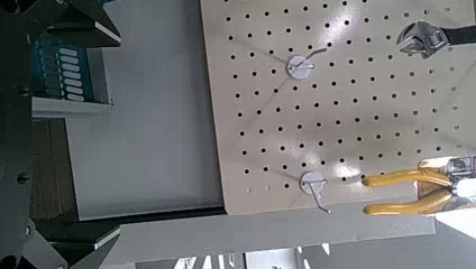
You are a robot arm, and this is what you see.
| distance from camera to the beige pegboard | 36.2 cm |
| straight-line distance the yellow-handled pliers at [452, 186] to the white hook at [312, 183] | 16.1 cm |
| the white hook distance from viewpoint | 36.4 cm |
